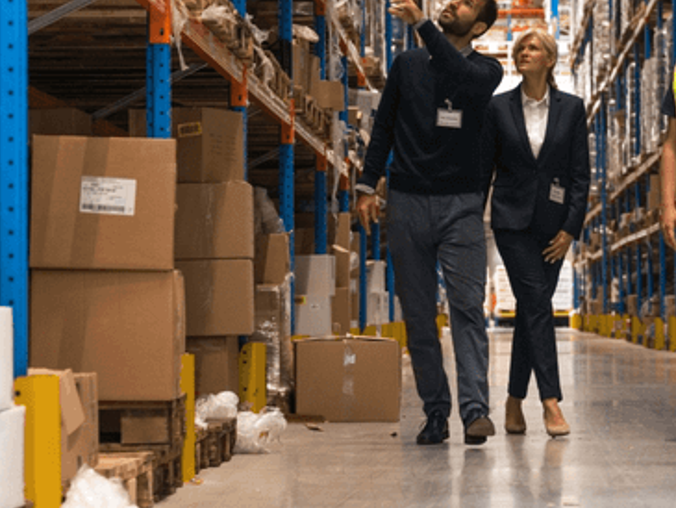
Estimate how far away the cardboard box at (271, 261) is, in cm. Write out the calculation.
Edges: (271, 233), (271, 285)
True span ≈ 24.4 cm
Span in the image = 285 - 233 = 52 px
Focal length ≈ 1470 px
Depth = focal length × true span / span in the image = 1470 × 24.4 / 52 = 689.8 cm
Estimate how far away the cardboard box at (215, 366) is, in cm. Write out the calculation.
Edges: (212, 336), (212, 394)
True span ≈ 22.6 cm
Span in the image = 394 - 336 = 58 px
Depth = focal length × true span / span in the image = 1470 × 22.6 / 58 = 572.8 cm
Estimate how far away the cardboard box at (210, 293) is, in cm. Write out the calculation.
Edges: (175, 264), (253, 264)
True span ≈ 29.9 cm
Span in the image = 253 - 175 = 78 px
Depth = focal length × true span / span in the image = 1470 × 29.9 / 78 = 563.5 cm
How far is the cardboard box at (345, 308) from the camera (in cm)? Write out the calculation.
Edges: (345, 287), (344, 334)
True span ≈ 29.5 cm
Span in the image = √((345 - 344)² + (334 - 287)²) = 47 px
Depth = focal length × true span / span in the image = 1470 × 29.5 / 47 = 922.7 cm
